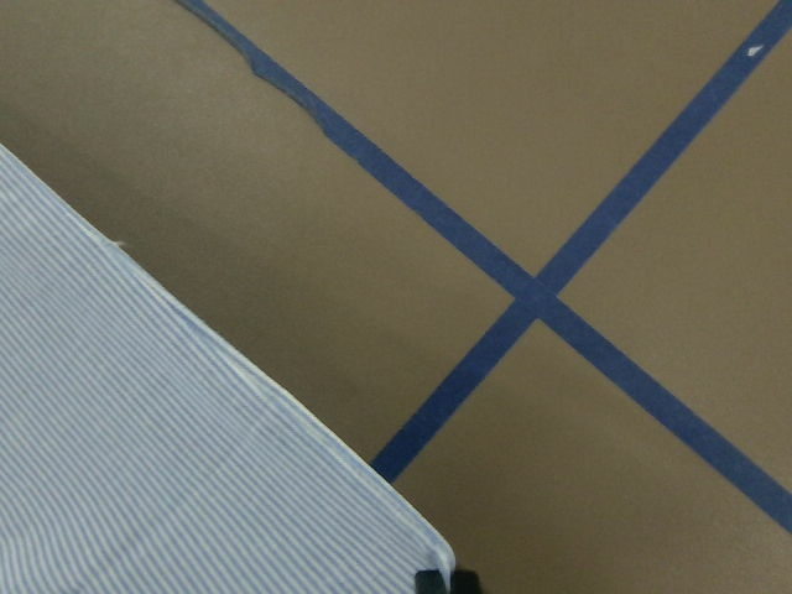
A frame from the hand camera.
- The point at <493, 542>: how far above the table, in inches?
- 0.0 inches
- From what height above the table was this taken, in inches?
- 8.0 inches
